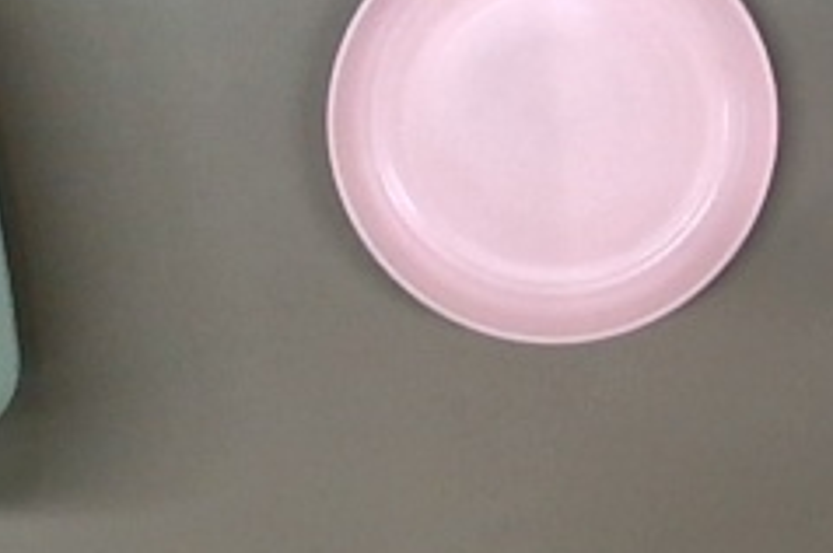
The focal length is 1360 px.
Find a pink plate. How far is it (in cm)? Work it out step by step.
Position in the image: (551, 89)
Edges: (330, 122), (775, 122)
Apparent size = 775 - 330 = 445 px
Physical size ≈ 20.0 cm
Distance from the camera = focal length · physical size / apparent size = 1360 · 20.0 / 445 = 61.1 cm
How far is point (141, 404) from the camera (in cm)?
66.5
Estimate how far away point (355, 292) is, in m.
0.647
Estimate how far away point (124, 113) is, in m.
0.636
